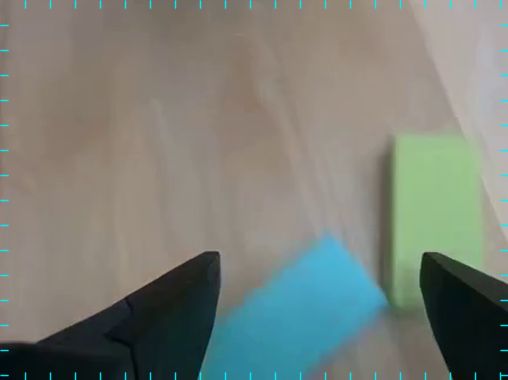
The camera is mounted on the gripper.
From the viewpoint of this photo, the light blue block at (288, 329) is 118 mm away.
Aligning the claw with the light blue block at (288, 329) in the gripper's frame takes 9 mm to the left and 23 mm down.
